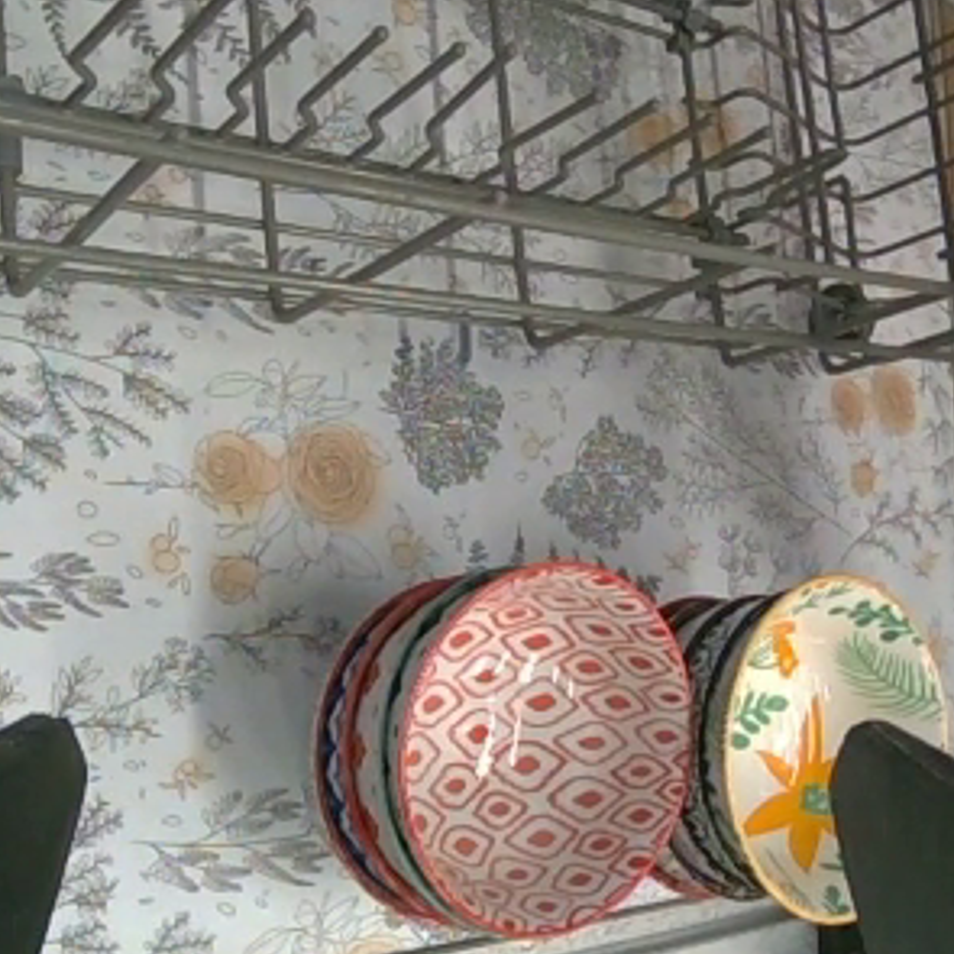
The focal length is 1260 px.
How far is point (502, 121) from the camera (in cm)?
51.0
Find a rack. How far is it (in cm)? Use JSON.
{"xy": [709, 37], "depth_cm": 63.1}
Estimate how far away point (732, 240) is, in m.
0.57
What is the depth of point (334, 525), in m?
0.48
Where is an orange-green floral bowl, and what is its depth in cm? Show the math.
Position in the image: (839, 661)
Opposite edges: (750, 866), (895, 602)
Size in pixels = √((895 - 750)² + (866 - 602)²) = 301 px
Actual size ≈ 11.3 cm
Depth = focal length × actual size / size in pixels = 1260 × 11.3 / 301 = 47.3 cm
